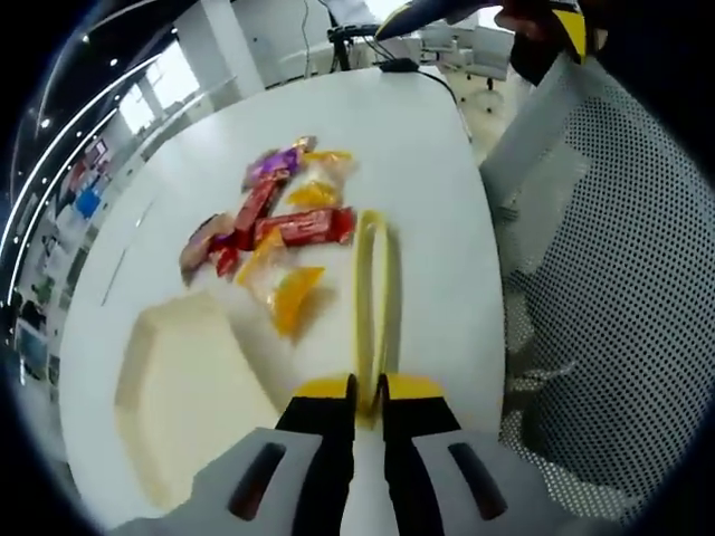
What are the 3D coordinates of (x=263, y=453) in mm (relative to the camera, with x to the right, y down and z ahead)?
(-29, 51, 47)

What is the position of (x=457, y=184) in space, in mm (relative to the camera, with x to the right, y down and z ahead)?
(83, -78, 190)

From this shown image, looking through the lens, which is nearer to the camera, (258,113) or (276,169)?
(276,169)

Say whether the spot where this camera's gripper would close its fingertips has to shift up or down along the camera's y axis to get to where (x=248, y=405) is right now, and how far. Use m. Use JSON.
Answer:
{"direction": "down", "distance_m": 0.037}

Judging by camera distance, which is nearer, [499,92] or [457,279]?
[457,279]

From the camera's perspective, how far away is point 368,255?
0.168 m

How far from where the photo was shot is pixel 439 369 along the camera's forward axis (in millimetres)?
122

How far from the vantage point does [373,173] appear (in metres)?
0.214

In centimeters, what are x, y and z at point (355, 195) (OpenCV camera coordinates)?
(-0.8, -6.7, 20.2)

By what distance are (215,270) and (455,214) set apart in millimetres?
218

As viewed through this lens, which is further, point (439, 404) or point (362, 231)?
point (362, 231)

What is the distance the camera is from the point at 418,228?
17.3 centimetres

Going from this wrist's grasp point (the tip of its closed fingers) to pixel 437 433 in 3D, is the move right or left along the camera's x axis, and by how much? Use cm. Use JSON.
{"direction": "right", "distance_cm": 2.5}

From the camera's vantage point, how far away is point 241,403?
0.402 feet

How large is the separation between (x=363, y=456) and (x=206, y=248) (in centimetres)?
21.4

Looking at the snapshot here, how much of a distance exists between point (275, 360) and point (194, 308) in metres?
0.083

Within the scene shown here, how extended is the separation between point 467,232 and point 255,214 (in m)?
0.184

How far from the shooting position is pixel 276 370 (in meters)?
0.137

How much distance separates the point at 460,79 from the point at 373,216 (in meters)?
3.507

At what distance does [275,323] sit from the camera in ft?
0.472

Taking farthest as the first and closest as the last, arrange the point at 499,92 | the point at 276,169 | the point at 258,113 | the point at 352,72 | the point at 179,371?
the point at 499,92, the point at 352,72, the point at 258,113, the point at 276,169, the point at 179,371

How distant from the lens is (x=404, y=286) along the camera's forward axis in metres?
0.152

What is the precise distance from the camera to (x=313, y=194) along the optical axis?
0.195 metres

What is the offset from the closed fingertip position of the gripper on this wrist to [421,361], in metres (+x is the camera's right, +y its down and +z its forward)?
(0.035, 0.001, 0.002)

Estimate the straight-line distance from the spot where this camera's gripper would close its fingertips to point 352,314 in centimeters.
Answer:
3.3

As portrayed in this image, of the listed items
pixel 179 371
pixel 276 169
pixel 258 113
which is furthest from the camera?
pixel 258 113

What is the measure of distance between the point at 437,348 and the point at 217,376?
15.3 cm
